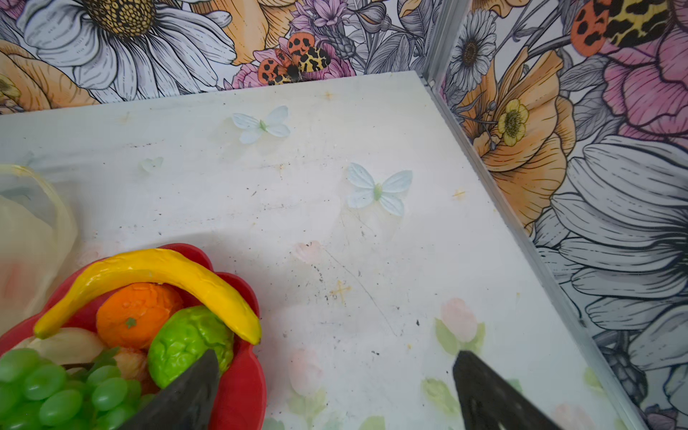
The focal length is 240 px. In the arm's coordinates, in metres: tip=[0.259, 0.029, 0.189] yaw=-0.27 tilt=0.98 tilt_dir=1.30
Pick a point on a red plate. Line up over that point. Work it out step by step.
Red plate: at (240, 400)
Where the gripper would land: (334, 371)
Error right in the image ≈ -0.083 m
Error up in the image ≈ -0.021 m
Image right, in the arm's axes = (cos(yaw), sin(yaw)) = (cos(-0.27), sin(-0.27)) = (0.964, -0.267)
Image up, in the arm's axes = (-sin(yaw), cos(yaw)) = (0.267, 0.964)
Move = error right * image right + error up * image up = -0.083 * (0.964, -0.267) + (-0.021) * (0.267, 0.964) = (-0.086, 0.002) m
Goal = tip + move = (0.259, 0.029) + (-0.086, 0.002) = (0.173, 0.031) m
Distance to move = sqrt((-0.086)^2 + 0.002^2) = 0.086 m
Lined up already (within 0.02 m)? 0.086 >= 0.02, so no
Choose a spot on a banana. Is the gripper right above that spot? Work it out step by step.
Banana: at (161, 266)
Where the gripper would land: (334, 371)
Error right in the image ≈ -0.166 m
Error up in the image ≈ 0.084 m
Image right, in the arm's axes = (cos(yaw), sin(yaw)) = (cos(-0.27), sin(-0.27)) = (0.964, -0.267)
Image up, in the arm's axes = (-sin(yaw), cos(yaw)) = (0.267, 0.964)
Move = error right * image right + error up * image up = -0.166 * (0.964, -0.267) + 0.084 * (0.267, 0.964) = (-0.138, 0.125) m
Goal = tip + move = (0.259, 0.029) + (-0.138, 0.125) = (0.121, 0.154) m
Distance to move = sqrt((-0.138)^2 + 0.125^2) = 0.186 m
Lined up (within 0.02 m)? 0.186 >= 0.02, so no
